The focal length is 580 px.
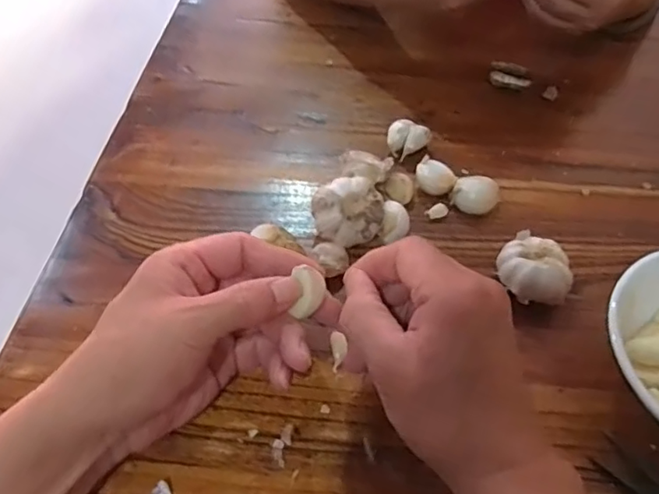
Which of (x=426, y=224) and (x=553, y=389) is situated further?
(x=426, y=224)

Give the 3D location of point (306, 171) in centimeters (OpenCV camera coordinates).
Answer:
(-1.9, -6.2, 47.3)

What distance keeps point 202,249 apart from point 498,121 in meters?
0.318

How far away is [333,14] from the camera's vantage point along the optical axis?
61.7 centimetres

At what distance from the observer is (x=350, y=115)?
51.9 centimetres

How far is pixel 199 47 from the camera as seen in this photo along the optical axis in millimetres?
578

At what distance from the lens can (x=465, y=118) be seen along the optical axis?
0.525 meters

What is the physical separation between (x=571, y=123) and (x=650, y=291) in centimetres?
20.7

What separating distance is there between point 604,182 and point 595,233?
2.21 inches

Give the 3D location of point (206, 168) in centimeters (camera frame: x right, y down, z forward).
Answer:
(-10.1, -6.4, 47.6)

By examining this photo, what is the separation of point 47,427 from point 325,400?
15.3 centimetres

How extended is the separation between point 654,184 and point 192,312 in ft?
1.268

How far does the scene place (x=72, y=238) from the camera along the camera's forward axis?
1.409 feet

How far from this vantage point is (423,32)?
60.2 centimetres

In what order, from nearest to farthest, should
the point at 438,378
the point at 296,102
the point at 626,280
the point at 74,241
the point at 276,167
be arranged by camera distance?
the point at 438,378 → the point at 626,280 → the point at 74,241 → the point at 276,167 → the point at 296,102

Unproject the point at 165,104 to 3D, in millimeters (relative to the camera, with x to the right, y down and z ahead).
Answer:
(-148, -129, 525)

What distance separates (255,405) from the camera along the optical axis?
13.77 inches

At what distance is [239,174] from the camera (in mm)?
472

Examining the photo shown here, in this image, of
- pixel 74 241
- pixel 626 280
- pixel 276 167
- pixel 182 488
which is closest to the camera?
pixel 182 488

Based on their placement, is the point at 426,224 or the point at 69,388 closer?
the point at 69,388

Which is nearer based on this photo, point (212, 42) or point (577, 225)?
point (577, 225)

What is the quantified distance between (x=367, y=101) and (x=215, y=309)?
0.301m

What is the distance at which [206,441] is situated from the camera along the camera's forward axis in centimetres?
33.5
